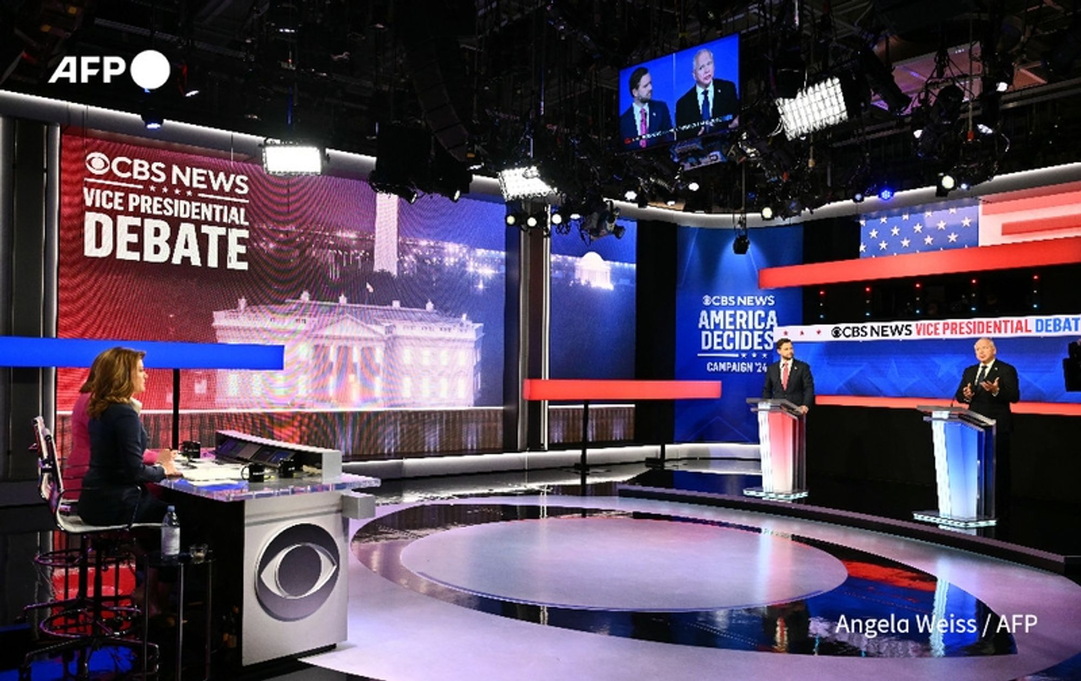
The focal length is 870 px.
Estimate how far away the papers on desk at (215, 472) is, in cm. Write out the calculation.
Endpoints: (181, 472), (242, 467)
True size ≈ 27.9 cm
Apparent size = √((242 - 181)² + (472 - 467)²) = 61 px
Distance from the camera = focal length × true size / apparent size = 870 × 27.9 / 61 = 397.9 cm
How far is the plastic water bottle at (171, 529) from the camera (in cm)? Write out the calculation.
Endpoints: (170, 505), (170, 559)
True size ≈ 20.4 cm
Apparent size = 559 - 505 = 54 px
Distance from the camera = focal length × true size / apparent size = 870 × 20.4 / 54 = 328.7 cm
